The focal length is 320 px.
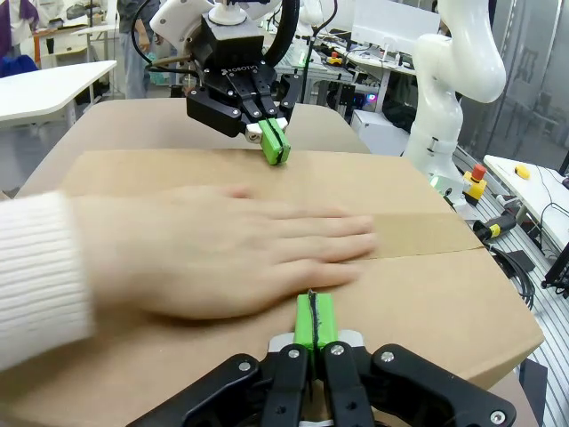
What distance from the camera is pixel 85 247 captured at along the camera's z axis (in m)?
0.114

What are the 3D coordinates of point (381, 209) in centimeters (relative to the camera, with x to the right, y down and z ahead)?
(8.1, -0.6, 25.4)

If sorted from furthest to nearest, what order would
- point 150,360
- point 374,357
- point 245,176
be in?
point 245,176 → point 150,360 → point 374,357

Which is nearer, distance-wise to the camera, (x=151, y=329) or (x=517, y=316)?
(x=151, y=329)

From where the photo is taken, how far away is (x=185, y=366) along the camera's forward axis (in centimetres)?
13.4

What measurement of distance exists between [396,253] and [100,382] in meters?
0.195

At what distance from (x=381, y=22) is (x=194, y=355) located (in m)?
2.280

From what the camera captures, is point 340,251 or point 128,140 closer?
point 340,251

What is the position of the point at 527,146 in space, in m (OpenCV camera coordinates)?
(2.337, -0.675, 2.388)

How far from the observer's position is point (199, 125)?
1.917 ft

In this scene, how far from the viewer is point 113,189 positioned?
0.749ft

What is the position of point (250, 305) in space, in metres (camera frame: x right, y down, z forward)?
(-0.016, 0.044, 0.155)

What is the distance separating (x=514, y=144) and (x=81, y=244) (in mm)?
3473

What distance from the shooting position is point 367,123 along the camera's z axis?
187.3cm

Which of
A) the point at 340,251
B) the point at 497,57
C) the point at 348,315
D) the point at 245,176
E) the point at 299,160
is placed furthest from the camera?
the point at 497,57

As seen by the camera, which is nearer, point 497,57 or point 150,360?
point 150,360

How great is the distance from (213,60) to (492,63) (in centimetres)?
49.7

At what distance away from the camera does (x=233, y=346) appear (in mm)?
146

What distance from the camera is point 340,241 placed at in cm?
19.6

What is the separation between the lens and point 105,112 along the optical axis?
60.1 cm

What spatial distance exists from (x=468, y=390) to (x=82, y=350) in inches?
6.40

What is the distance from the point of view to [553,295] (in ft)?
1.741

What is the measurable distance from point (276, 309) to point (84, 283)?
3.83 inches
